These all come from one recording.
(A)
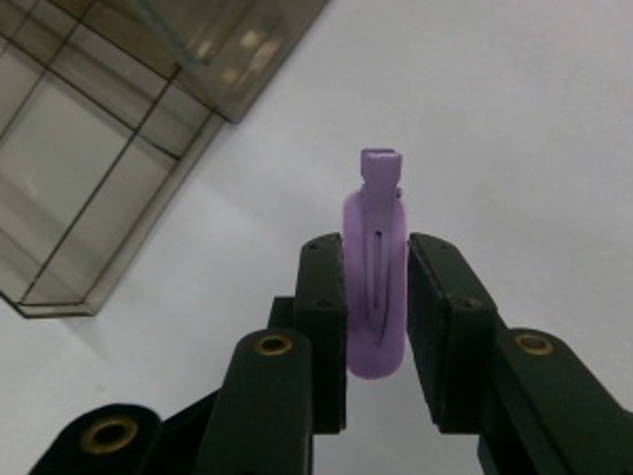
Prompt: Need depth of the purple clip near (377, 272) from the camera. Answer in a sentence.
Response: Looking through the camera, the purple clip near (377, 272) is about 3.5 inches away.

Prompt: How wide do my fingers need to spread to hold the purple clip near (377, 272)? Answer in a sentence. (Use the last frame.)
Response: The width of the purple clip near (377, 272) is 0.5 inches.

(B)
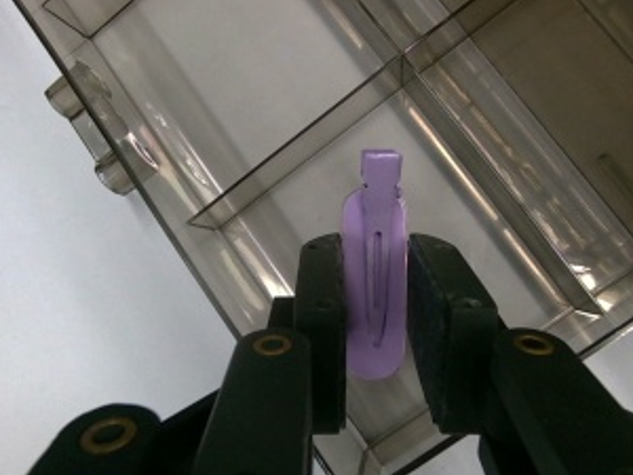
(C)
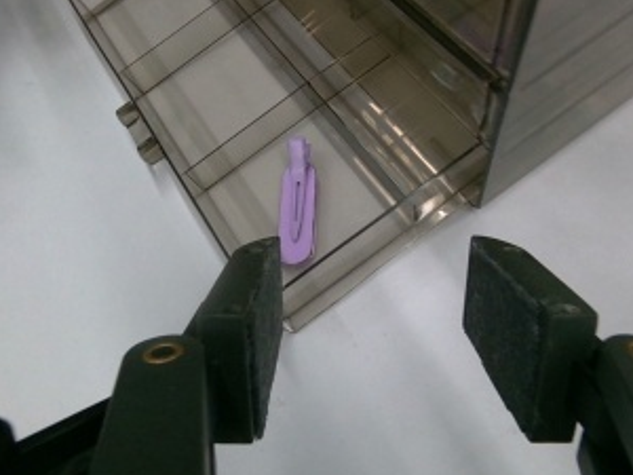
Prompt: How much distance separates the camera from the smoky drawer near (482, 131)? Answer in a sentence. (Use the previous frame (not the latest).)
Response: The photo places the smoky drawer near (482, 131) at a depth of 4.7 inches.

